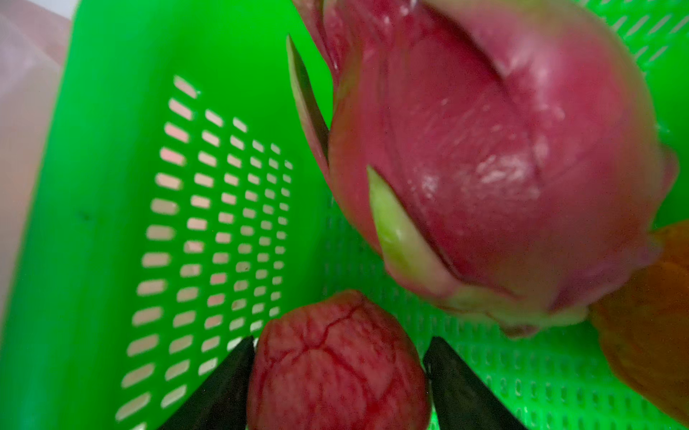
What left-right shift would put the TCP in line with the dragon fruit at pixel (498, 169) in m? Right: 0.031 m
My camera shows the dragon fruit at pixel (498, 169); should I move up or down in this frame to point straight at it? Up
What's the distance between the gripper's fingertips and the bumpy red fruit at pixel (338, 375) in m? 0.024 m
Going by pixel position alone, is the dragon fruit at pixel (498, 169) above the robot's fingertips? Yes
